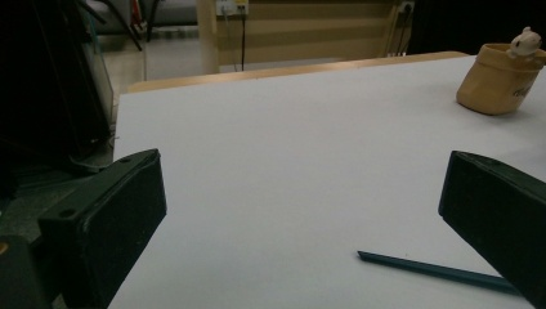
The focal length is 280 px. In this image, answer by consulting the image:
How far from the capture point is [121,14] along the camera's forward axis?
288.6 centimetres

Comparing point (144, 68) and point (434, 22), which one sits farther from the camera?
point (144, 68)

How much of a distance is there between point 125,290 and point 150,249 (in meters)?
0.028

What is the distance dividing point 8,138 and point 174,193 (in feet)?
4.344

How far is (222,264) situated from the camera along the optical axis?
6.87 inches

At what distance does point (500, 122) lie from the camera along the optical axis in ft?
1.163

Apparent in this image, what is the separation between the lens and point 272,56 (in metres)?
1.673

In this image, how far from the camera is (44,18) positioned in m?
1.025

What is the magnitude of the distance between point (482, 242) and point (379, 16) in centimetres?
200.9

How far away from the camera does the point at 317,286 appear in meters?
0.165

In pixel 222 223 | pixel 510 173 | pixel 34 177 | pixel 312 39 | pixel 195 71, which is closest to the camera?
pixel 510 173

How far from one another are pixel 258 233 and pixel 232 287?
4.2 centimetres

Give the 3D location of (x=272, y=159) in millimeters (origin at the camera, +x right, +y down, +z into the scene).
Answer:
(-1, 4, 271)

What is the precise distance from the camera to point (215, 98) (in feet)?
1.258

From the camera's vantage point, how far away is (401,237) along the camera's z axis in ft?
0.648

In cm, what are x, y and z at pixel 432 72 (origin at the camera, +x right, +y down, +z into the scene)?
(29.5, -15.2, 51.5)

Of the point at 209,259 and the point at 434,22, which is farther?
the point at 434,22
